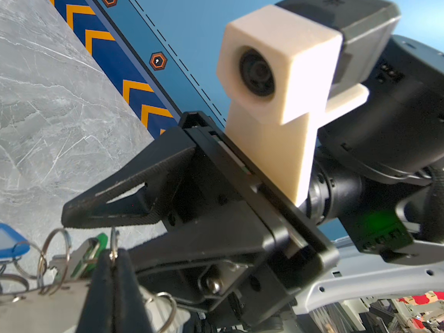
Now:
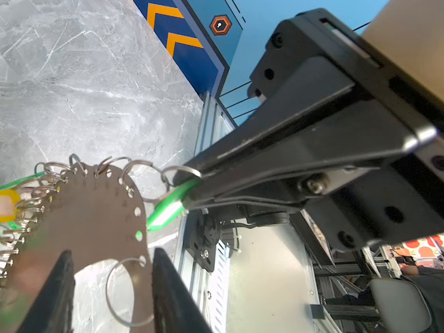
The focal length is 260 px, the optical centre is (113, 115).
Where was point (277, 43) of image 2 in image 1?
moved
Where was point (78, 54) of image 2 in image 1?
[79, 158]
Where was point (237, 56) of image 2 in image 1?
hidden
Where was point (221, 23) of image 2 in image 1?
hidden
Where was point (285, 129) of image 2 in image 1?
moved
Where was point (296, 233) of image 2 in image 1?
out of view
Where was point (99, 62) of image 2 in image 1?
[97, 163]
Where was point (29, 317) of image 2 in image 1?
on the gripper
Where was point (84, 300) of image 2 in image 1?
out of view
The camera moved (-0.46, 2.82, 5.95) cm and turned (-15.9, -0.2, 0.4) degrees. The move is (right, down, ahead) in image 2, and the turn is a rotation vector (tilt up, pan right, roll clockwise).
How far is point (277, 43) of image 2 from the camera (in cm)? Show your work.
In image 1: it moved, so can't triangulate
Depth by eye ≈ 13.7 cm
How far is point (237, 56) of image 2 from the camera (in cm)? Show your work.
In image 1: hidden, so can't triangulate
Depth by eye ≈ 61.3 cm
